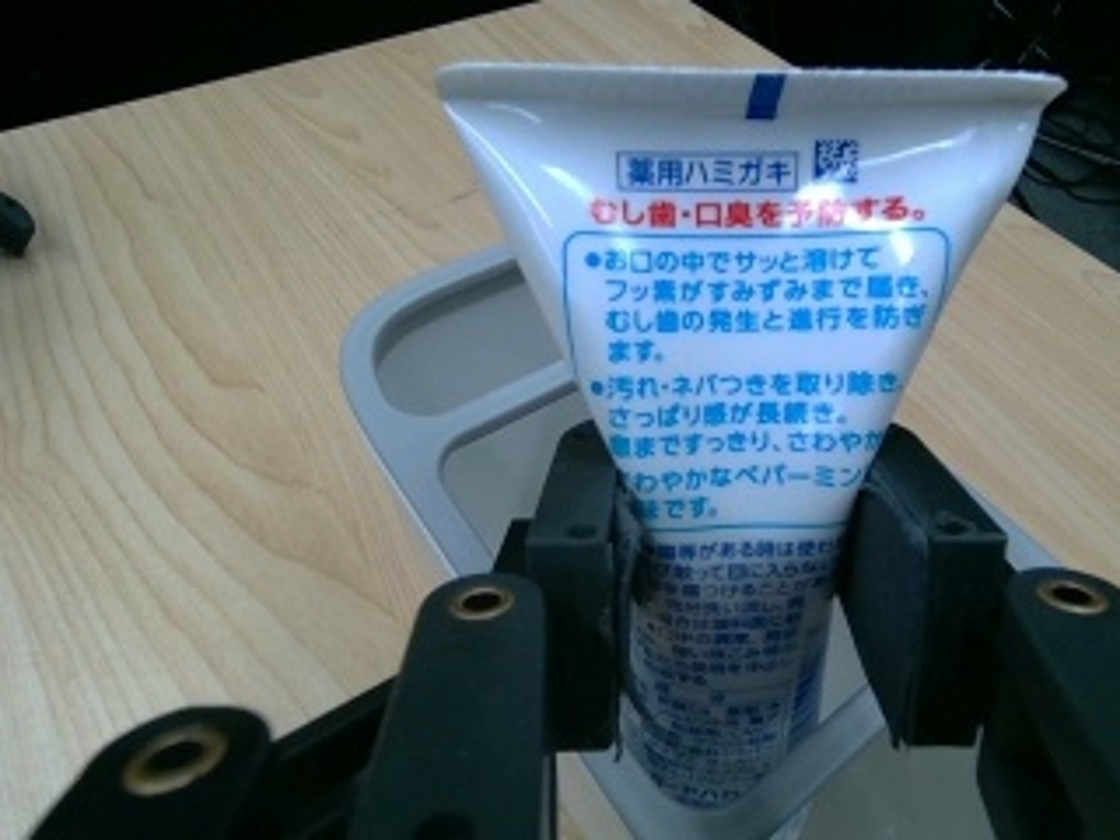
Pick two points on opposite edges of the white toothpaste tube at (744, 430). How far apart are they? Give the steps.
Actual size: about 8.3 cm
Edges: (739, 796), (750, 72)
Size in the image = sqrt((750 - 739)^2 + (796 - 72)^2) = 724 px
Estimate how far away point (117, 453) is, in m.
0.254
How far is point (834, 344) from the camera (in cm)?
8.1
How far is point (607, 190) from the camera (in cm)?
7.7
